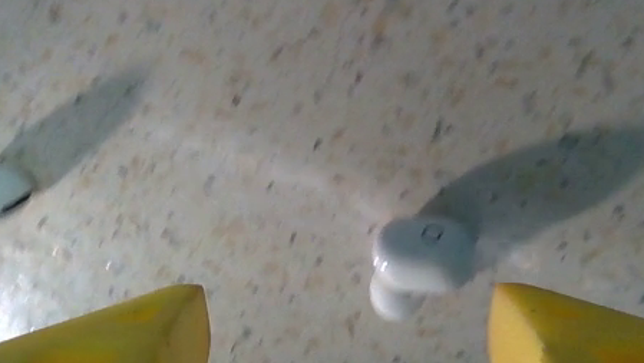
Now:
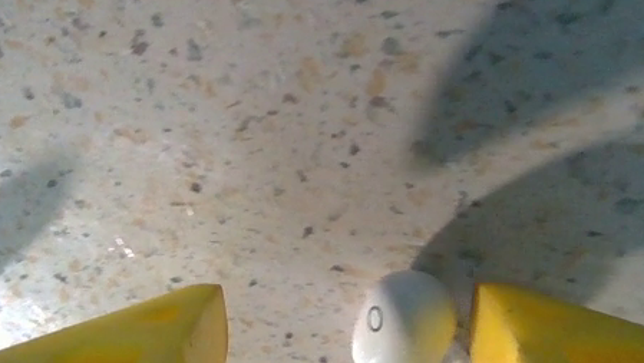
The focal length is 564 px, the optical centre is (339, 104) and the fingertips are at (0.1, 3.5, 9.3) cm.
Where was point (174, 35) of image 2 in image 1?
out of view
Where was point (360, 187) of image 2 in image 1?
[361, 109]
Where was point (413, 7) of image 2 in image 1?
out of view
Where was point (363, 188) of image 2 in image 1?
[364, 111]
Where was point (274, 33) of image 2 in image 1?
out of view
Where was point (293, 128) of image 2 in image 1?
[314, 55]
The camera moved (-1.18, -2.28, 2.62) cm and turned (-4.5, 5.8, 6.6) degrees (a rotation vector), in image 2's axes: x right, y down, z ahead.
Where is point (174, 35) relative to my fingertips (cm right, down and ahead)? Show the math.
Same point in image 1: out of view, so can't triangulate
Estimated depth ≈ 9.3 cm
Right of the camera = (x - centre x) × depth / focal length = (174 - 339) × 9.3 / 564 = -2.7 cm
Down from the camera = (y - centre y) × depth / focal length = (35 - 104) × 9.3 / 564 = -1.1 cm
Offset = (right, down, depth) - fingertips = (-2.7, -1.1, 9.3) - (0.1, 3.5, 9.3) = (-2.8, -4.6, 0.0) cm
Between the fingers? no
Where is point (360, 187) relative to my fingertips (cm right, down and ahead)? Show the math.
Same point in image 1: (361, 109)
Lens distortion: small
Corrected for the turn = (361, 109) rotated by (4.5, -5.8, -6.6) degrees = (302, 65)
Shift in y = 65 - 187 = -122 px
Pixels from centre = 65 - 104 = -39 px
Depth = (focal length × move down - pixels from centre × move ahead) / shift = (564 × (-2.28) - (-39) × 2.62) / (-122) = (-1285.92 - (-102.18)) / (-122) = -1183.74 / (-122) = 9.7 cm
Right of the camera = (x - centre x) × depth / focal length = (360 - 339) × 9.7 / 564 = 0.4 cm
Down from the camera = (y - centre y) × depth / focal length = (187 - 104) × 9.7 / 564 = 1.4 cm
Offset = (right, down, depth) - fingertips = (0.4, 1.4, 9.7) - (0.1, 3.5, 9.3) = (0.3, -2.1, 0.4) cm
Between the fingers? maybe
